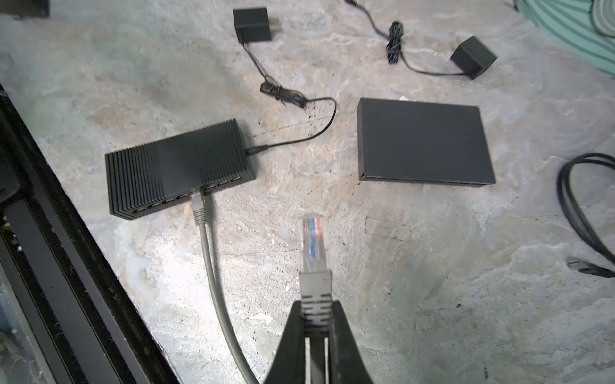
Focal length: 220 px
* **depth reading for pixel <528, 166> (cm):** 29.5
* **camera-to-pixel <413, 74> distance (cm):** 33.0
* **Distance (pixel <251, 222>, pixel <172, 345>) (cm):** 12.9
